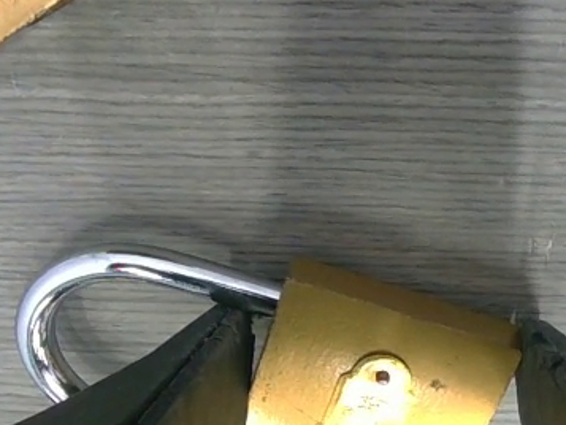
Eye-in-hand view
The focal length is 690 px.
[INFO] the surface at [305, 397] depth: 13 centimetres.
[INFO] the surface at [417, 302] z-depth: 13 centimetres.
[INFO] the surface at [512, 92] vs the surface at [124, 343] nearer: The surface at [512, 92].
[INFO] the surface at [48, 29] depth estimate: 13 centimetres.
